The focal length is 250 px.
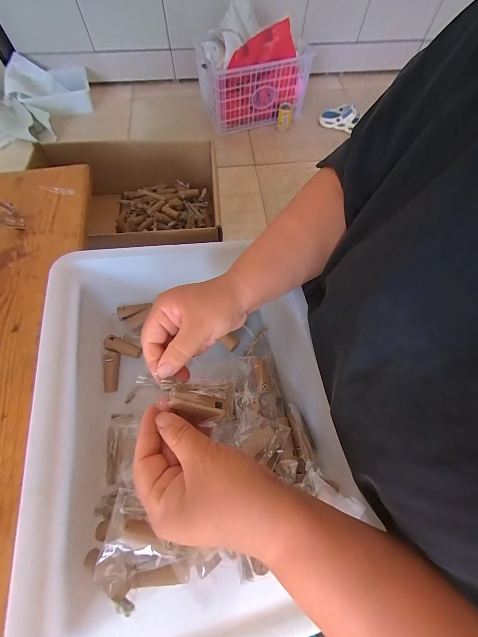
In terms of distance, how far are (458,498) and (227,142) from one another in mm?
1491

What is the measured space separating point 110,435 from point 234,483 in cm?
22.1

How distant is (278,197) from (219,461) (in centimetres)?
111.0

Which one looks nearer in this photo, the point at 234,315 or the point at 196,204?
the point at 234,315

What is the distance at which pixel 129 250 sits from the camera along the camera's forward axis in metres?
0.308

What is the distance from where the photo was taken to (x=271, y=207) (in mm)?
1068

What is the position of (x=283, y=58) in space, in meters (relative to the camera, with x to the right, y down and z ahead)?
(0.201, -1.189, 1.154)

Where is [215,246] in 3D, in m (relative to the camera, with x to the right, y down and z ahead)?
(-0.030, -0.094, 0.331)

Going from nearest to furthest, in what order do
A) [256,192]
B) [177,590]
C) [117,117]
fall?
[177,590], [256,192], [117,117]

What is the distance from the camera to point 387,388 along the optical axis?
0.180 meters

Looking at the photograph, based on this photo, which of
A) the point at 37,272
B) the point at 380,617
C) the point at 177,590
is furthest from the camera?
the point at 37,272

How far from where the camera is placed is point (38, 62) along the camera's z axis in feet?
4.260

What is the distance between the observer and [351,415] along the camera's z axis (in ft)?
0.658

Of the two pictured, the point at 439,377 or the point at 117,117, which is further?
the point at 117,117

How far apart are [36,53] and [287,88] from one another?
4.187 ft

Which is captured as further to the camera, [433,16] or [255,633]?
[433,16]

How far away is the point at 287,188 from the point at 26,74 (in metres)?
1.379

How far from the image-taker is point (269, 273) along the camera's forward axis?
25.1 centimetres

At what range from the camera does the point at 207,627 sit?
191 millimetres

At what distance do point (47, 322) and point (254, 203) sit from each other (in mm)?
994

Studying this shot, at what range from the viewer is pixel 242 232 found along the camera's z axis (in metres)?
1.011

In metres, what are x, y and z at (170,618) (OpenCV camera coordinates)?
(-0.054, 0.237, 0.199)

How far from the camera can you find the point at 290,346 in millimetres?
353
